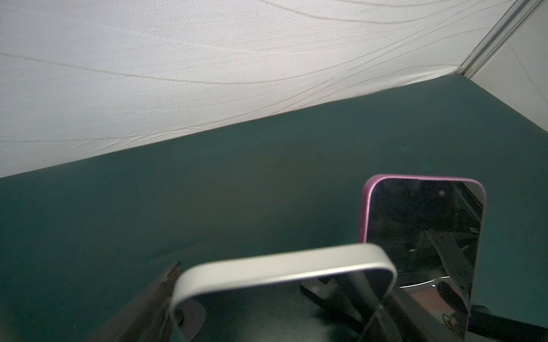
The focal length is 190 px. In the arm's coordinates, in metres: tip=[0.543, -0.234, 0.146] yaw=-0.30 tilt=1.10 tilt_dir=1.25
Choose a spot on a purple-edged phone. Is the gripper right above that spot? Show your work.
Purple-edged phone: at (421, 215)
Going straight down, the gripper lands at: (268, 274)
Offset right in the picture ≈ 0.085 m
Offset up in the picture ≈ 0.026 m
Picture right, in the arm's axes = (cos(yaw), sin(yaw)) = (cos(-0.30), sin(-0.30)) = (0.955, -0.296)
Picture up, in the arm's axes = (-sin(yaw), cos(yaw)) = (0.296, 0.955)
Move = offset right · picture right + offset up · picture up = 0.085 · (0.955, -0.296) + 0.026 · (0.296, 0.955) = (0.089, 0.000) m
Goal = tip + move = (0.543, -0.234) + (0.089, 0.000) = (0.632, -0.234) m
Distance to move = √(0.089² + 0.000²) = 0.089 m
Lined up (within 0.02 m)? 0.089 ≥ 0.02, so no
